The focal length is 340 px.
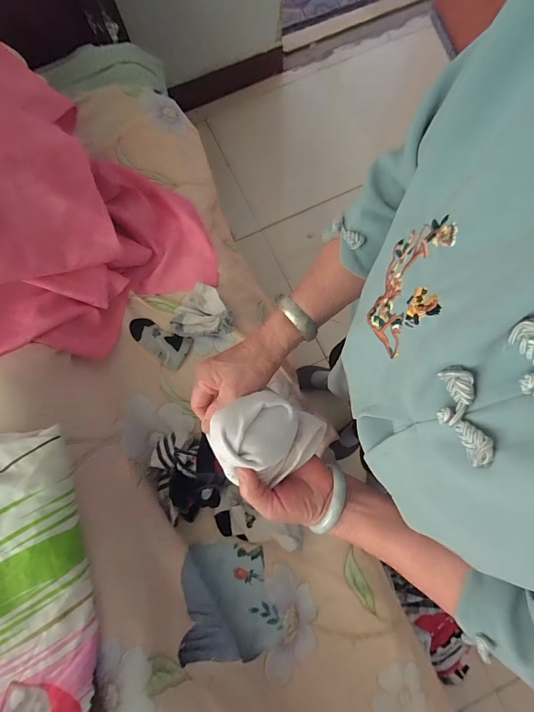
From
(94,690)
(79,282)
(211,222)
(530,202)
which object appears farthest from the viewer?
(211,222)

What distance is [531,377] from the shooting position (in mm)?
156

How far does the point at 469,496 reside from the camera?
0.19 meters

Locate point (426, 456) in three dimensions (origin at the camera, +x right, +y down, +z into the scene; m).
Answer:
(0.099, 0.062, 0.212)

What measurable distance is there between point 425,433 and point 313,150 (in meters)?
1.75

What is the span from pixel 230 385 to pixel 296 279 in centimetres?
111.8

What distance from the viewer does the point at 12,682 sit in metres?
0.39

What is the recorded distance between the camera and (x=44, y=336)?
0.63m

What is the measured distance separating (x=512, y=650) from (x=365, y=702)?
0.53 metres

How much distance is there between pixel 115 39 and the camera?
2.989 ft

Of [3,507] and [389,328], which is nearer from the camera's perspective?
[389,328]

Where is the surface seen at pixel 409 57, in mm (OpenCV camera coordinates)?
(626, -1314, 1503)

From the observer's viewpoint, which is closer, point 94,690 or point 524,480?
point 524,480

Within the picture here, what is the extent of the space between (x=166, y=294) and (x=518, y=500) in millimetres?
723

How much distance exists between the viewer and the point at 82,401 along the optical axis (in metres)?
0.61

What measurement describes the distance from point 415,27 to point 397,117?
1.079 ft

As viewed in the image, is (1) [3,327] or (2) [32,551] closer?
(2) [32,551]

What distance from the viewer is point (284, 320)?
357 millimetres

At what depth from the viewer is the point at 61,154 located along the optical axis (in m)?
0.60

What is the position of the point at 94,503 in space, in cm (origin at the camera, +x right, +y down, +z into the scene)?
(-27.4, 23.4, 54.1)

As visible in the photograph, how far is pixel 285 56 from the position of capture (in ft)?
4.79

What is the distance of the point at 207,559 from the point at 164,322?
497mm

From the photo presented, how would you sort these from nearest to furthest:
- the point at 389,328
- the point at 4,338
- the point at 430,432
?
the point at 430,432
the point at 389,328
the point at 4,338
